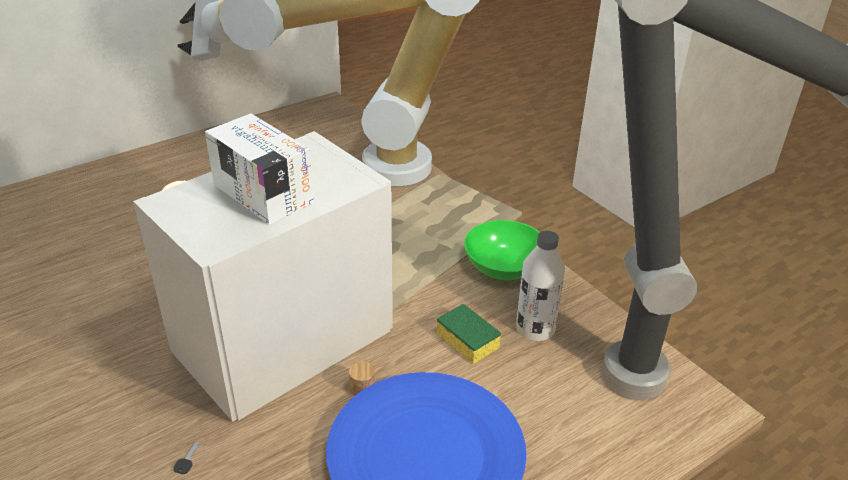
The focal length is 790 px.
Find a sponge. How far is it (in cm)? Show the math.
Pixel: (468, 333)
Endpoints: (446, 314), (491, 352)
Size in the image = sqrt((491 - 446)^2 + (352 - 314)^2) = 59 px
Physical size: about 9.0 cm
Depth = focal length * physical size / size in the image = 790 * 9.0 / 59 = 120.5 cm
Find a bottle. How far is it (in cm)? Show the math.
Pixel: (541, 289)
Endpoints: (521, 282), (561, 288)
Size in the image = sqrt((561 - 521)^2 + (288 - 282)^2) = 40 px
Physical size: about 5.8 cm
Depth = focal length * physical size / size in the image = 790 * 5.8 / 40 = 114.5 cm
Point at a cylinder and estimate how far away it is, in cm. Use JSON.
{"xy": [361, 376], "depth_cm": 109.9}
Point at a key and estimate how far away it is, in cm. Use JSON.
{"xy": [185, 462], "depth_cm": 101.8}
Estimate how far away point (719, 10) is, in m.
0.81
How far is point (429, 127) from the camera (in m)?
3.53
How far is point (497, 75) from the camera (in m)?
3.96
